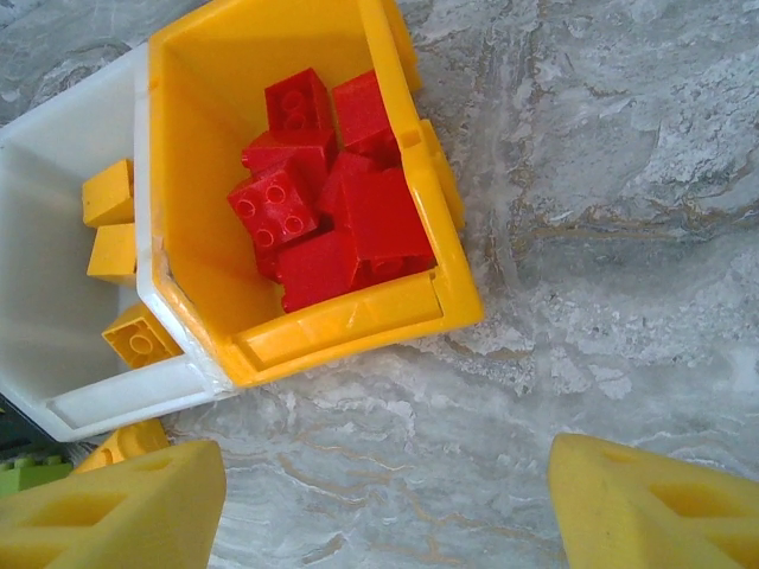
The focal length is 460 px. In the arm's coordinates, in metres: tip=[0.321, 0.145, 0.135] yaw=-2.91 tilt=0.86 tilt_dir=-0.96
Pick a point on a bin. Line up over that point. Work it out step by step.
Bin: pixel (52, 273)
Going straight down, the gripper lands at: (497, 450)
Error right in the image ≈ -0.236 m
Error up in the image ≈ 0.101 m
Image right, in the arm's axes = (cos(yaw), sin(yaw)) = (cos(-2.91), sin(-2.91)) = (-0.973, -0.230)
Image up, in the arm's axes = (-sin(yaw), cos(yaw)) = (0.230, -0.973)
Move = error right × image right + error up × image up = -0.236 × (-0.973, -0.230) + 0.101 × (0.230, -0.973) = (0.253, -0.044) m
Target = tip + move = (0.321, 0.145) + (0.253, -0.044) = (0.574, 0.101) m
Distance to move = √(0.253² + (-0.044)²) = 0.257 m
Lined up before the move (within 0.02 m)? 0.257 ≥ 0.02, so no
